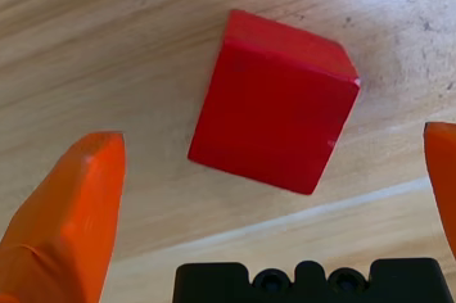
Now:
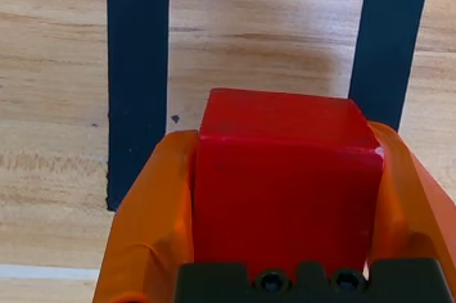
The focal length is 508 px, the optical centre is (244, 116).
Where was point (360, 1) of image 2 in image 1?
out of view
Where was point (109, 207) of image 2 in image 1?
out of view
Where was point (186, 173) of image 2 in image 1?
moved
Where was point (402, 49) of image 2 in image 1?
out of view
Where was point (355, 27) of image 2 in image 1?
out of view
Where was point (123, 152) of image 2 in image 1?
out of view
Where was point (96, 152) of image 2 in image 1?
out of view
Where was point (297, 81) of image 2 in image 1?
out of view
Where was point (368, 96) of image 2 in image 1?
out of view
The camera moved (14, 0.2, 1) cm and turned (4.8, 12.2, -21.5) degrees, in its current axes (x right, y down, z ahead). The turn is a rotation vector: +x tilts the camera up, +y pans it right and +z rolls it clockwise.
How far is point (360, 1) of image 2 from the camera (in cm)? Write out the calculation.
Same point in image 1: out of view, so can't triangulate
Depth ≈ 16.3 cm
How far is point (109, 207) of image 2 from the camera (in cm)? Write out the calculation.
Same point in image 1: out of view, so can't triangulate
Depth ≈ 18.6 cm
